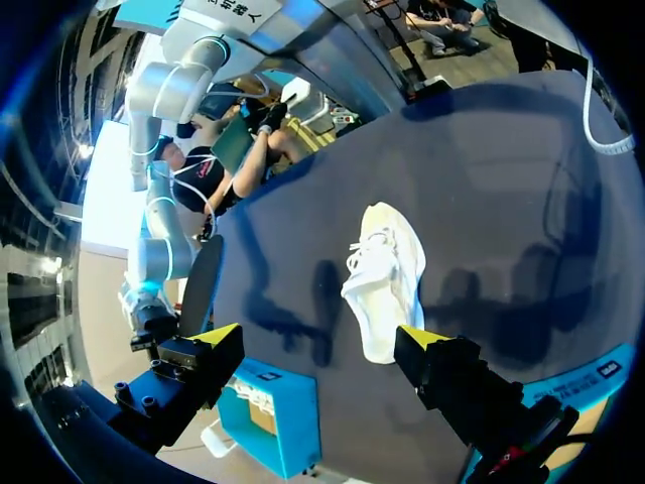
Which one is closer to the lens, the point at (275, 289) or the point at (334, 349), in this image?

the point at (334, 349)

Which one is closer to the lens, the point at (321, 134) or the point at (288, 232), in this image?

the point at (288, 232)

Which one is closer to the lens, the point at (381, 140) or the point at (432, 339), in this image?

the point at (432, 339)

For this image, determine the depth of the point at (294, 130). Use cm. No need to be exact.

206 centimeters

